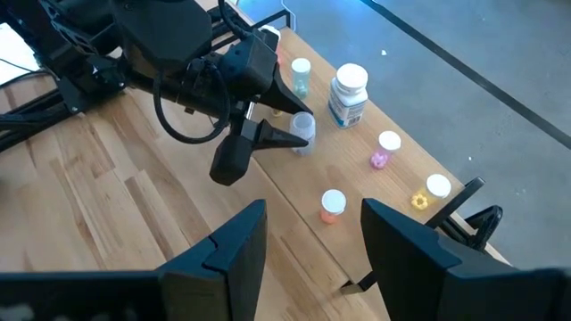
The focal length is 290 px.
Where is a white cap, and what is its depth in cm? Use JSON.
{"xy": [439, 186], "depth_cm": 31.9}
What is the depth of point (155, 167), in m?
0.571
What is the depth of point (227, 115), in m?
0.300
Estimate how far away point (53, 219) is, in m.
0.526
